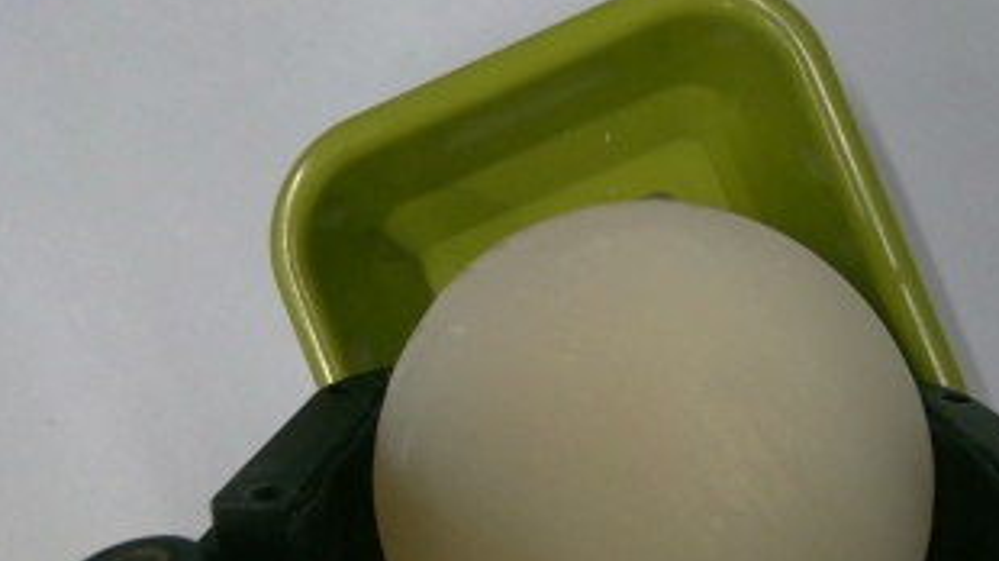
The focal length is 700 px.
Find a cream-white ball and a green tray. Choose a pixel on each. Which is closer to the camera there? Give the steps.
Cream-white ball: pixel (655, 478), depth ≈ 7.0 cm
Green tray: pixel (668, 95), depth ≈ 12.4 cm
Compare the depths: 7.0 < 12.4
Answer: cream-white ball
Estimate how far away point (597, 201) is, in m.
0.134
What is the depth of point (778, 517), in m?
0.070
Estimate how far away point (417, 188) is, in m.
0.126
